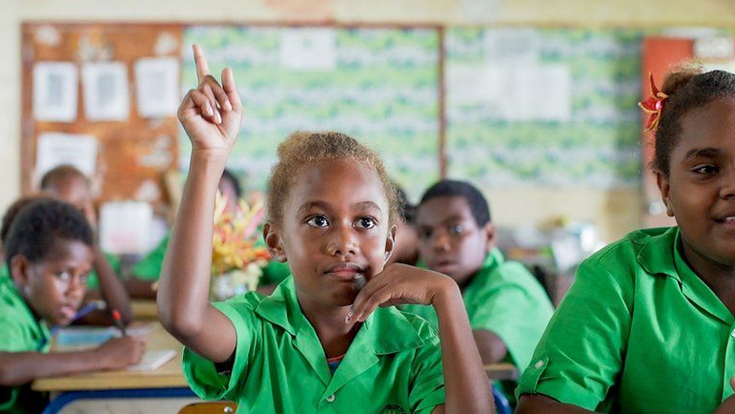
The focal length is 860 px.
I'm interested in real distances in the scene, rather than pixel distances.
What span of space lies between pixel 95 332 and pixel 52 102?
3.03 m

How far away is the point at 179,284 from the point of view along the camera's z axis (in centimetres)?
117

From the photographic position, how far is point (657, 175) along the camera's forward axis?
1.40 metres

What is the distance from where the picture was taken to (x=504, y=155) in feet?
18.5

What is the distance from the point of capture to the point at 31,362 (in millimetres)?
2077

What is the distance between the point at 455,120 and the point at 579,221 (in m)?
1.06

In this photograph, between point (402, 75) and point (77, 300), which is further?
point (402, 75)

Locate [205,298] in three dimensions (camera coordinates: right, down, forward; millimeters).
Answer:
(-230, 129, 1202)

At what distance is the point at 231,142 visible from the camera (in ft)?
4.04

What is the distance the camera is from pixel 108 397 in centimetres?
223

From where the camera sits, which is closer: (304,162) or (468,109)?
(304,162)

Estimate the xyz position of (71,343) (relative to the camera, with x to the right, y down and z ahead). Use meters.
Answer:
(-0.89, 0.41, 2.54)

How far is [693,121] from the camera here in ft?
4.28

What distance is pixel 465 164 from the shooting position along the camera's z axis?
561 centimetres

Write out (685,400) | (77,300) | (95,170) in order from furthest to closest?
(95,170) > (77,300) > (685,400)

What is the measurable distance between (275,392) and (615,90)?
480 centimetres

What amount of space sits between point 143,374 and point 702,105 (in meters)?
1.47

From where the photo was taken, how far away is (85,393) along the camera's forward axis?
7.19 feet

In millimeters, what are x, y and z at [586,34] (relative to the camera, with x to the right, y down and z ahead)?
(1429, -1122, 5669)

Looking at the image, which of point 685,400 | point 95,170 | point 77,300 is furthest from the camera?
point 95,170

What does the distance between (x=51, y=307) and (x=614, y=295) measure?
1.67 m

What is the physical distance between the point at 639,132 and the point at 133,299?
143 inches

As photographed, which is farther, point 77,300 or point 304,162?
point 77,300
